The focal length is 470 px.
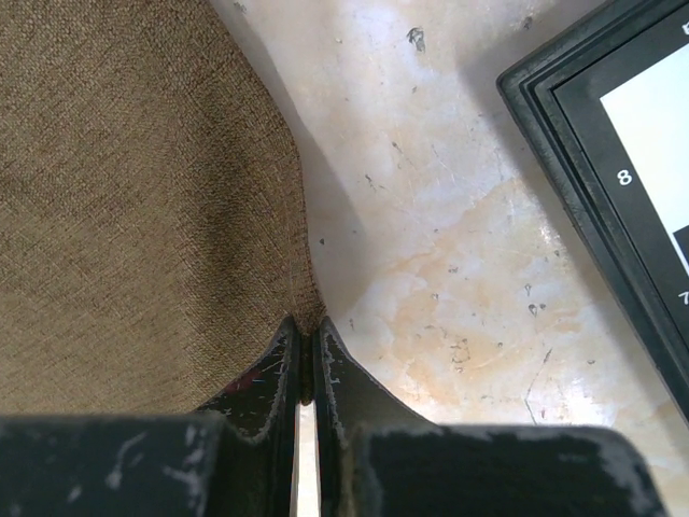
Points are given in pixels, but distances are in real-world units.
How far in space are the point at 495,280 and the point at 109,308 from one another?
0.415 feet

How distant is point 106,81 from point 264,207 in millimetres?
55

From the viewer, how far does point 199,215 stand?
0.136 m

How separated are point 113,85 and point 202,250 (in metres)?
0.052

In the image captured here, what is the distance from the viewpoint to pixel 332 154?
128 millimetres

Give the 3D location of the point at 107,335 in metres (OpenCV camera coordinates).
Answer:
(-0.084, 0.027, 0.160)

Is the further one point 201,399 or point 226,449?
point 201,399

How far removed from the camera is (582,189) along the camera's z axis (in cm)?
10.5

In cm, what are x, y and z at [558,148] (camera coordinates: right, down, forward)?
(4.6, -2.4, 10.2)

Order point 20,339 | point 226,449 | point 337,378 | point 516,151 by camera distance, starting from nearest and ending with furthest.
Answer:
point 226,449 → point 337,378 → point 516,151 → point 20,339

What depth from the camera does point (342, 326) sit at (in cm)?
15.0

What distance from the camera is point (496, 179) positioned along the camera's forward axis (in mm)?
127

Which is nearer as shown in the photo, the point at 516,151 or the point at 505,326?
the point at 516,151

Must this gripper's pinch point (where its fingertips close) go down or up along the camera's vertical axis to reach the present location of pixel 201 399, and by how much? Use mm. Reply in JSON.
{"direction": "down", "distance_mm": 29}

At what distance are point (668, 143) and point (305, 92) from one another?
3.28 inches

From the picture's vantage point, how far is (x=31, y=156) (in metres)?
0.134

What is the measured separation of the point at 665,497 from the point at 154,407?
0.186 meters

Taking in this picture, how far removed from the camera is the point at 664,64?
0.309ft

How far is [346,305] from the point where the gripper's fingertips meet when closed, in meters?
0.013

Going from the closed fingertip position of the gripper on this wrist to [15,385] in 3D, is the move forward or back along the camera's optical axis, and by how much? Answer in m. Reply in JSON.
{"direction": "forward", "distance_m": 0.026}

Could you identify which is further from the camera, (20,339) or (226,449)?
(20,339)

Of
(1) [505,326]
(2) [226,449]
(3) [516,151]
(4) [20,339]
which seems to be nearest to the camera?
(2) [226,449]

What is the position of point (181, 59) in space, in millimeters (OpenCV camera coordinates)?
(-43, -52, 119)

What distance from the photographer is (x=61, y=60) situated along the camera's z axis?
12.3 cm

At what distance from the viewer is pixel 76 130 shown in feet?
0.427

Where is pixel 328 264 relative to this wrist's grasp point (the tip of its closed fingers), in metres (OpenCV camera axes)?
(0.006, -0.020, -0.007)

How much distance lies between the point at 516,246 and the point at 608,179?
34mm
